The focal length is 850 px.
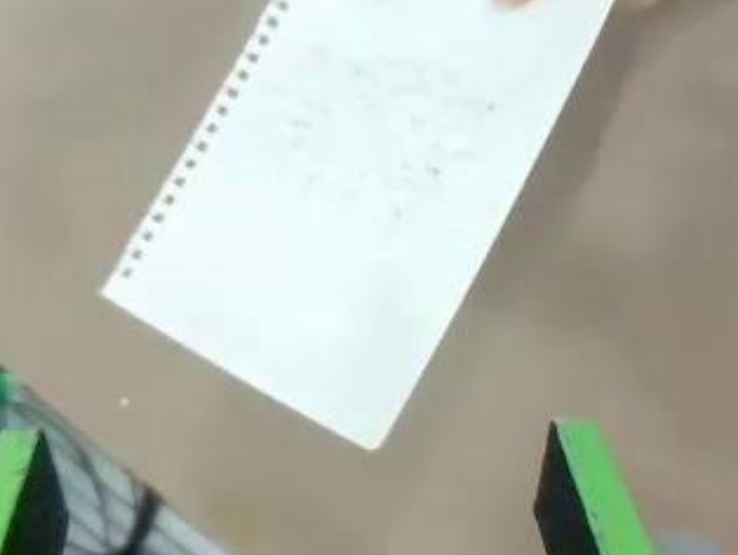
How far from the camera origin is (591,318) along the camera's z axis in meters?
0.43

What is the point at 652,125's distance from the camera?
0.41 m

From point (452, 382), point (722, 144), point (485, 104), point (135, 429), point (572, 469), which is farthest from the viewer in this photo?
point (135, 429)

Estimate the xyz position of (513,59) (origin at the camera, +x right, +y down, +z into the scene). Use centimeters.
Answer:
(5.4, -8.1, 30.9)

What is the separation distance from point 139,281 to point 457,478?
23.7cm

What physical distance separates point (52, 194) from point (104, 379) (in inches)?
5.33

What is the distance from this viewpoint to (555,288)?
0.44 meters

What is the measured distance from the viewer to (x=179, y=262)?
1.031 feet

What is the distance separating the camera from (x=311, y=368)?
0.30 m

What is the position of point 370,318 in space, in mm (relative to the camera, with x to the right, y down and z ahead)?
(0, 14, 298)

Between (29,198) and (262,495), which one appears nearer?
(262,495)

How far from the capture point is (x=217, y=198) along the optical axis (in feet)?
1.04

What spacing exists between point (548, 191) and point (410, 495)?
0.19m

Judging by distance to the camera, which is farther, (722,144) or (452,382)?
(452,382)

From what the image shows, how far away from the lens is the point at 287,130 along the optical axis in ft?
1.04

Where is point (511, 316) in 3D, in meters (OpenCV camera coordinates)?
(0.076, 0.021, 0.452)

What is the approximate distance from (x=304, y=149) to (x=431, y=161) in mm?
48

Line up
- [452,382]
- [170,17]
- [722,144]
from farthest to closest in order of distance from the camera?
[170,17], [452,382], [722,144]

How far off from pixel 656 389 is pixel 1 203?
47.1 cm

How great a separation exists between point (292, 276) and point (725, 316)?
0.23m

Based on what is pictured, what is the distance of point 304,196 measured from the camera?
1.028 ft

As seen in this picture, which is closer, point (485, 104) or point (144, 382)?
point (485, 104)

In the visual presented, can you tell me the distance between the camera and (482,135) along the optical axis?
30.4 centimetres
